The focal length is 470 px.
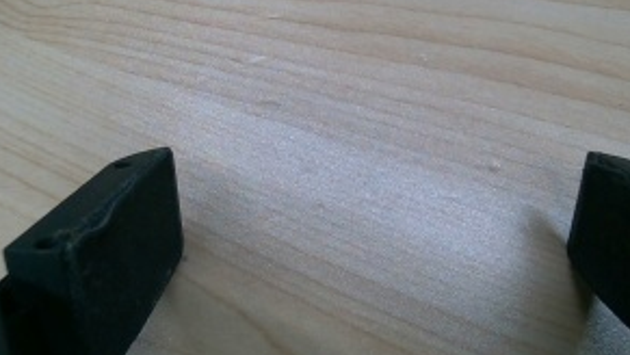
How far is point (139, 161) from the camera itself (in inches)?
3.34

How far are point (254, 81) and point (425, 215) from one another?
0.178ft

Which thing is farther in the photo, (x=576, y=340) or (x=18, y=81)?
(x=18, y=81)

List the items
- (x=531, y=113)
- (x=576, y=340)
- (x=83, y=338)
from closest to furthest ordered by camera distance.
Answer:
(x=83, y=338), (x=576, y=340), (x=531, y=113)

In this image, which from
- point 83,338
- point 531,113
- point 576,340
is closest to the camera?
point 83,338

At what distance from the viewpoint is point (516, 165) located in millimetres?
107

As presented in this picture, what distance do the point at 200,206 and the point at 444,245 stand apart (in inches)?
2.14

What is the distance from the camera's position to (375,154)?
0.362 feet

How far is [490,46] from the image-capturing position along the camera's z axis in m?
0.122

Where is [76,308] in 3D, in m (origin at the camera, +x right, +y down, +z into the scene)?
(-0.031, 0.017, 0.063)

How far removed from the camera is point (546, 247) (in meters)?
0.099

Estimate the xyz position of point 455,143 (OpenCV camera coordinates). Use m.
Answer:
(0.034, -0.008, 0.110)

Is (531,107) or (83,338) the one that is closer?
(83,338)

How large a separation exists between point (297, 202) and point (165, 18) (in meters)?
0.067

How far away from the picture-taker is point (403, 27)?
0.412ft

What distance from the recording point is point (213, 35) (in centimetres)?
12.7

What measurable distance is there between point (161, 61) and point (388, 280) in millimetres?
80

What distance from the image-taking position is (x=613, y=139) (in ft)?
0.358

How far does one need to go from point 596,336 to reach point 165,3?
0.133 metres

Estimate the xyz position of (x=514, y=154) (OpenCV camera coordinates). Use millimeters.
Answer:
(47, -5, 109)

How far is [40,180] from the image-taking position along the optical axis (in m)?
0.111

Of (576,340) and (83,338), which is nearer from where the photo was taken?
(83,338)
